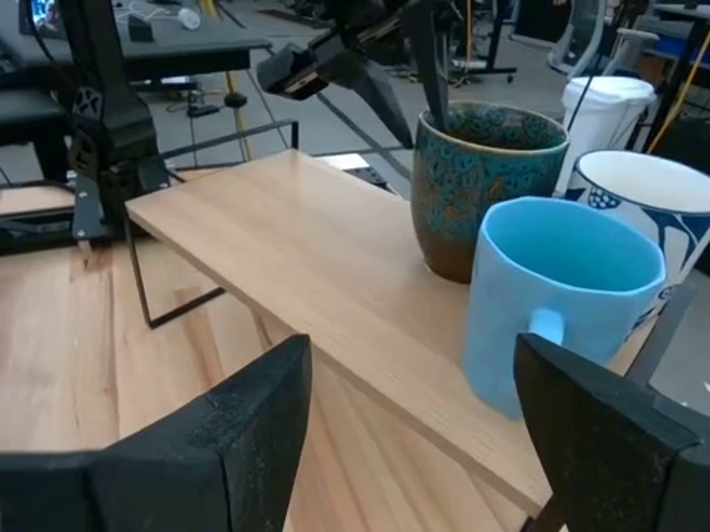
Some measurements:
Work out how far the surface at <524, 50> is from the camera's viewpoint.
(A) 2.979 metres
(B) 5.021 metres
(B)

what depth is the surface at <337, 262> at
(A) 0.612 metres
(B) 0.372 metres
(B)

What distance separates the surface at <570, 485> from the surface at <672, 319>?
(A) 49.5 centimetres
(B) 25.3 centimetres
(B)

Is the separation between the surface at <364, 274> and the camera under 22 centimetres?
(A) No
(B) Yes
(A)

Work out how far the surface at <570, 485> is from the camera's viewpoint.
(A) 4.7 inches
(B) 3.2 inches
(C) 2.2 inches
(B)

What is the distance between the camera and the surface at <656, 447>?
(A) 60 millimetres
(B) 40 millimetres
(A)

